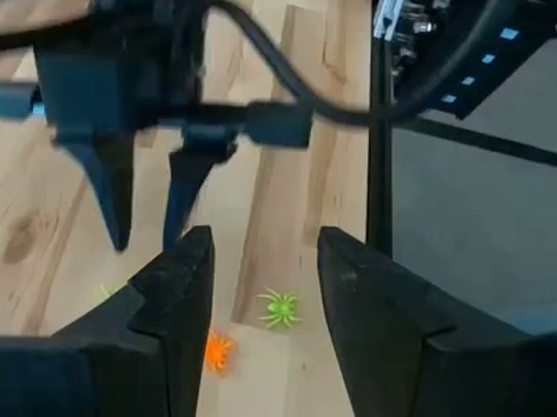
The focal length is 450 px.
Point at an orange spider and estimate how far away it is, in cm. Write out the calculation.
Pixel: (219, 348)
Edges: (211, 371), (222, 337)
Apparent size = sqrt((222 - 211)^2 + (371 - 337)^2) = 36 px
Actual size ≈ 2.2 cm
Depth = focal length * actual size / apparent size = 450 * 2.2 / 36 = 27.5 cm
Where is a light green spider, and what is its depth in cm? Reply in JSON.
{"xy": [284, 301], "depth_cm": 32.0}
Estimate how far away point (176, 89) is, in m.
0.23
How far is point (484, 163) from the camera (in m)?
1.48
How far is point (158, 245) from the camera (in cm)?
32.7
